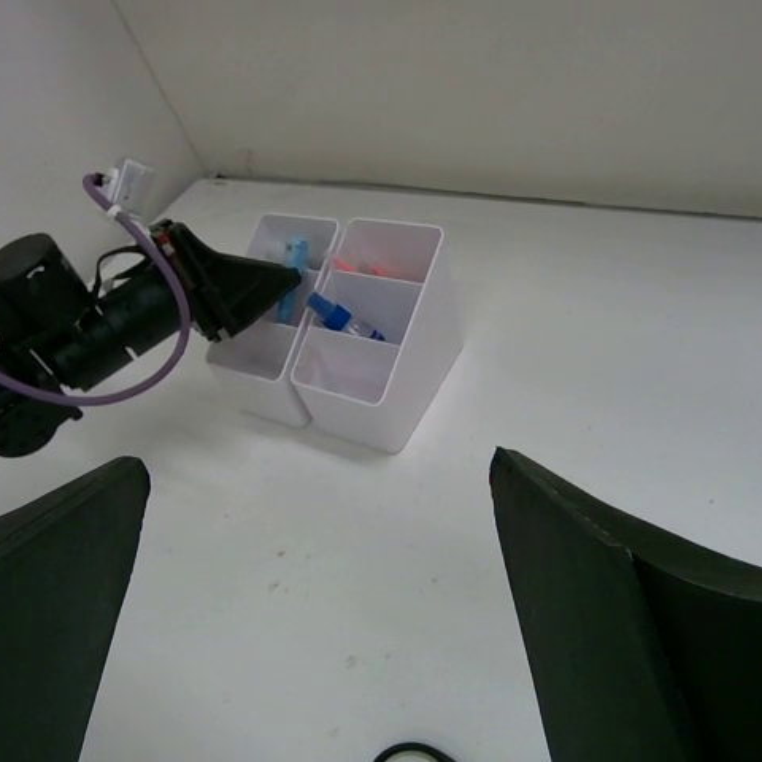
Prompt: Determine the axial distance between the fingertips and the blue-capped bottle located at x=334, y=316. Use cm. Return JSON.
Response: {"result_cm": 30.9}

